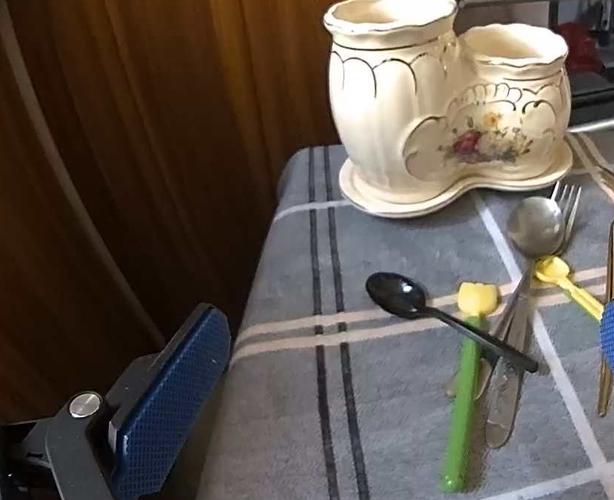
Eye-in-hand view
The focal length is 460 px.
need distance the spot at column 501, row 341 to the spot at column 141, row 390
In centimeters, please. 21.3 cm
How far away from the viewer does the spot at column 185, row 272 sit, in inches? 27.1 in
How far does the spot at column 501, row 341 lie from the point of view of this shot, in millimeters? 242 mm
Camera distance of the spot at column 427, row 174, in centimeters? 29.7 cm
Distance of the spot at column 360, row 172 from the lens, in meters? 0.323 m
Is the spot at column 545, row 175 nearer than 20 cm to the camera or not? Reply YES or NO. NO
